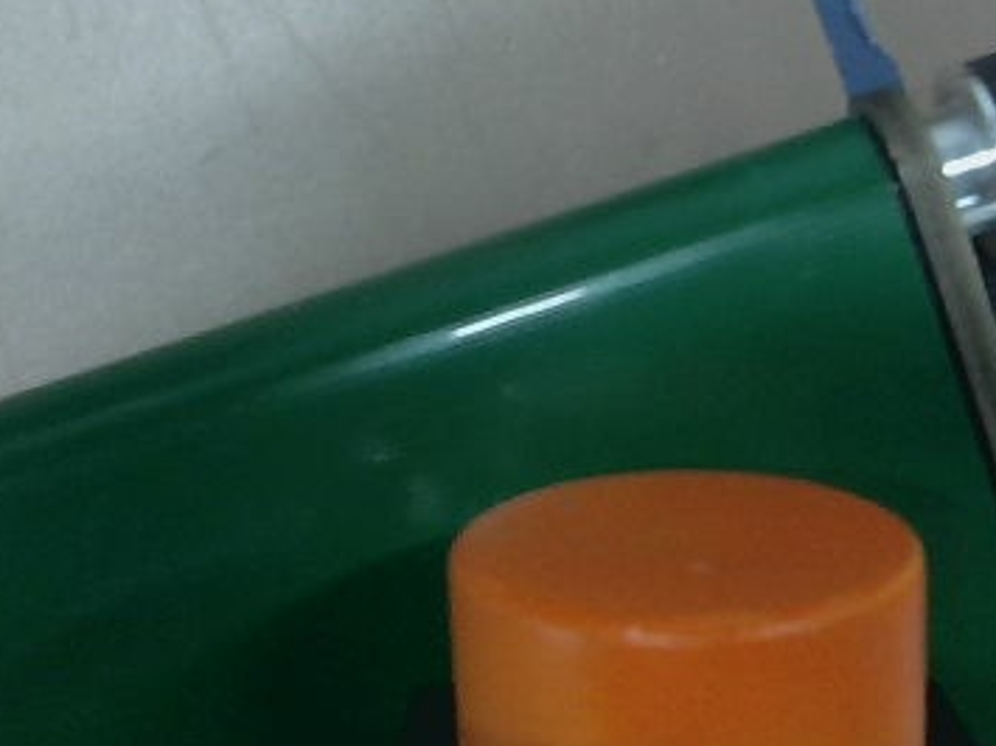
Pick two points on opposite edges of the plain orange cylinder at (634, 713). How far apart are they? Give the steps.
Actual size ≈ 4.3 cm
Opposite edges: (458, 713), (921, 713)
Size in the image = 921 - 458 = 463 px
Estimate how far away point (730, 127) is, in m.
0.230
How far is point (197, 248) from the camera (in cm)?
23.4
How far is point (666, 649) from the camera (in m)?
0.108
